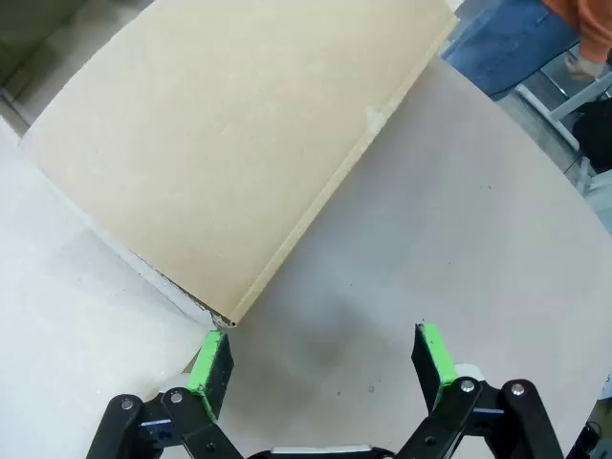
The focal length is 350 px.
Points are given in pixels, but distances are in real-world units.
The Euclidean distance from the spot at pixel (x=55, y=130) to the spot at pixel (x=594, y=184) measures 80.1 inches.
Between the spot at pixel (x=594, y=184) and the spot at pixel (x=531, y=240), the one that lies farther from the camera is the spot at pixel (x=594, y=184).
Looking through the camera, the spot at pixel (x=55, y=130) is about 4.2 inches away.
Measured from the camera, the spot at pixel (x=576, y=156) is 55.9 inches away.
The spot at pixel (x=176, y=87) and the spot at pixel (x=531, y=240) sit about 12.7 inches from each other.
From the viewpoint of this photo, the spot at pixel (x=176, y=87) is 4.9 inches away.
